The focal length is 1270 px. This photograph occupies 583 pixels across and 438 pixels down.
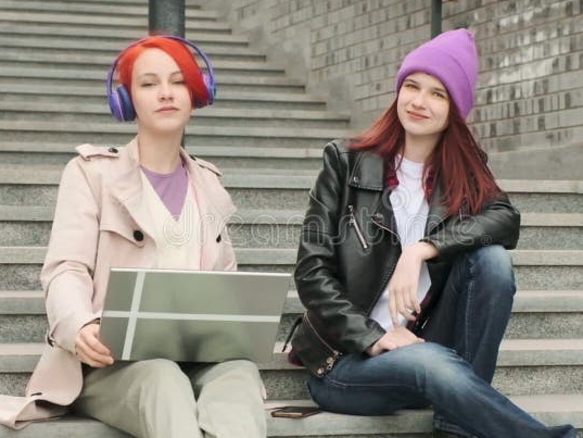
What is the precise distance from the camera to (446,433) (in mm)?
2788

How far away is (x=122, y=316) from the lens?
248cm

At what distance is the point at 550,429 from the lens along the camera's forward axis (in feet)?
8.48

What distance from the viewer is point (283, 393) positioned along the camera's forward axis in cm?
318

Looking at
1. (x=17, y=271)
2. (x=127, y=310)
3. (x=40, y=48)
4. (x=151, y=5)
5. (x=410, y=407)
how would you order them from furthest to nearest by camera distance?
(x=40, y=48)
(x=151, y=5)
(x=17, y=271)
(x=410, y=407)
(x=127, y=310)

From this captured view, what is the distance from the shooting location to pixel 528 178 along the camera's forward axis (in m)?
5.71

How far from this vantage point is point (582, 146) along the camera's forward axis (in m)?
5.31

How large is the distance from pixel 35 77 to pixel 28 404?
4200mm

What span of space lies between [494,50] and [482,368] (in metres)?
3.52

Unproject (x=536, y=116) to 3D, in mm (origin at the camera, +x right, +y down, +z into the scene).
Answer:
(1114, -464, 5719)

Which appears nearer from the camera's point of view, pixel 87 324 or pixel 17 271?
pixel 87 324

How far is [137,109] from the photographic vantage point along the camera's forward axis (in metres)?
2.80

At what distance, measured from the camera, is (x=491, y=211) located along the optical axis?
2912 millimetres

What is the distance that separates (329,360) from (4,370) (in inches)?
31.0

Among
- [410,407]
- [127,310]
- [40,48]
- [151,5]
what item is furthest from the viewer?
[40,48]

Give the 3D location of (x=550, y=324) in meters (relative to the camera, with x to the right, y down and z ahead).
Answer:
(0.73, 0.30, 3.55)

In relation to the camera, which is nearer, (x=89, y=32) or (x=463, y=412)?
(x=463, y=412)

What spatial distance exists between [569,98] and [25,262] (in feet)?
9.24

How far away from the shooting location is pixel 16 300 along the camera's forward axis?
3284mm

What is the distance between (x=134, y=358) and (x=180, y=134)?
544 millimetres

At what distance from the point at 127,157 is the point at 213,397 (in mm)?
597

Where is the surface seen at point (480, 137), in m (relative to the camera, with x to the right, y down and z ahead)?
(0.93, -0.40, 6.20)

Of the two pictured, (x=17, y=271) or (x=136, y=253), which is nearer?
(x=136, y=253)
